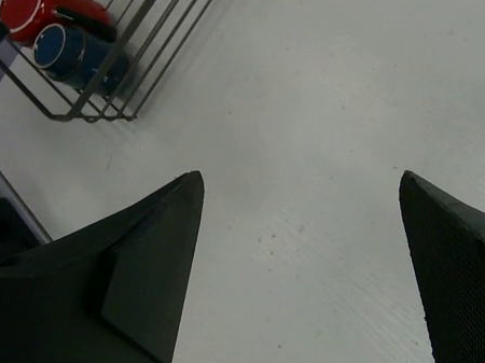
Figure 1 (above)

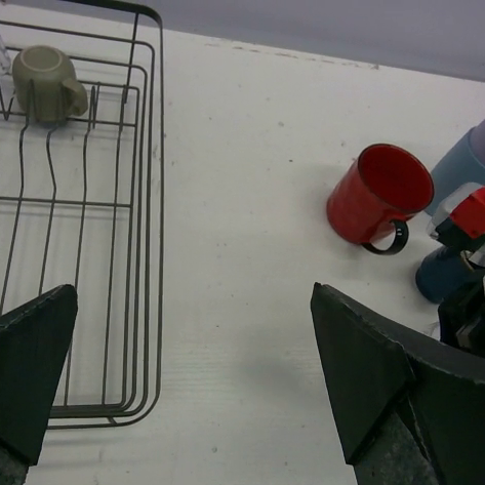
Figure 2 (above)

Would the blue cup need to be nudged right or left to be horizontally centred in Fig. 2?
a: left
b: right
a: left
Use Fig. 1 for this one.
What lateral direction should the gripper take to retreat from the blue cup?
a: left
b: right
b: right
